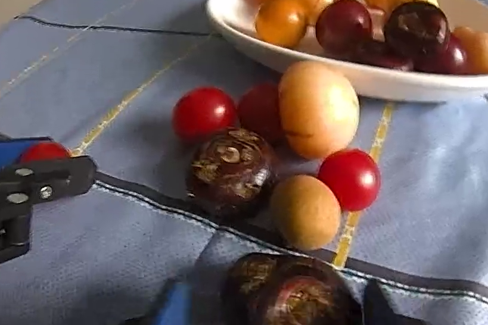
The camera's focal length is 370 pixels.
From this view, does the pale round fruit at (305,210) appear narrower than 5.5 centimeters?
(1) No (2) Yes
2
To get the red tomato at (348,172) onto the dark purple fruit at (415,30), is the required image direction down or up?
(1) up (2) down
1
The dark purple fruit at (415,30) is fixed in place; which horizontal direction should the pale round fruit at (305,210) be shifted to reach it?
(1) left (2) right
2
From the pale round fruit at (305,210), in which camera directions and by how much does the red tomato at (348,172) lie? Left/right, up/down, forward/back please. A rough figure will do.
Right 2 centimeters, up 1 centimeter, forward 1 centimeter
